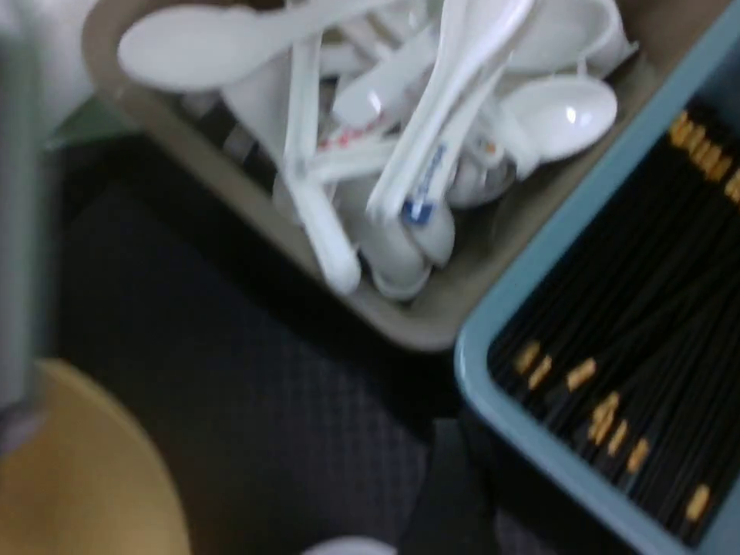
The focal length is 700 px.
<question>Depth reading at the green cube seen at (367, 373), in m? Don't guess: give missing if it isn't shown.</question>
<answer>missing</answer>
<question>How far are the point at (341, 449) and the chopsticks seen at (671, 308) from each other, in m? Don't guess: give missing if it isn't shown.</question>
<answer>distance from the point at (341, 449) to the chopsticks seen at (671, 308) is roughly 0.215 meters</answer>
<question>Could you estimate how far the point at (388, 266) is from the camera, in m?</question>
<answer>The camera sees the point at (388, 266) at a depth of 0.354 meters.</answer>
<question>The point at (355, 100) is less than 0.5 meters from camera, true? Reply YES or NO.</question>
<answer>YES</answer>
